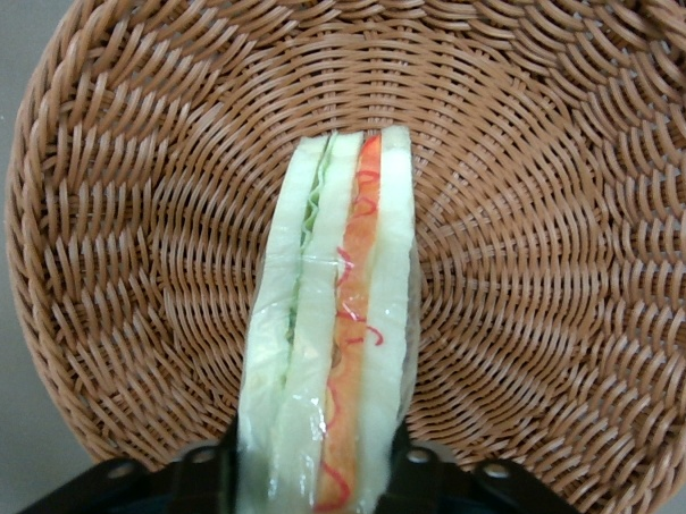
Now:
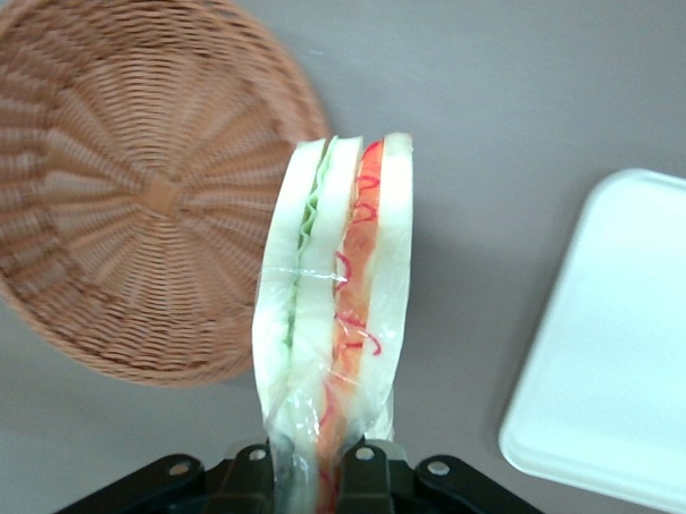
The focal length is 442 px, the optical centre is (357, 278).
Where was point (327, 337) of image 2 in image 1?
moved
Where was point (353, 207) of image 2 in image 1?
moved
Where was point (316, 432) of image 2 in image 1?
moved
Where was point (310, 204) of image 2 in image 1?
moved
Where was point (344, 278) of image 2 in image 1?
moved
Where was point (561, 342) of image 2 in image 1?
out of view
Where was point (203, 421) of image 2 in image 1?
out of view
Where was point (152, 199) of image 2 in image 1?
hidden
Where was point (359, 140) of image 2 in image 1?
moved
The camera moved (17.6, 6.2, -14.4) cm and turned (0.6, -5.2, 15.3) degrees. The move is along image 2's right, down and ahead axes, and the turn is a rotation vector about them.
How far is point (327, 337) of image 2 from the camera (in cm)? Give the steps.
Same point in image 1: it moved, so can't triangulate
Estimated depth: about 12.9 cm
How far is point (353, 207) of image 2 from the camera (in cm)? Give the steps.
Same point in image 1: it moved, so can't triangulate
Estimated depth: about 15.3 cm
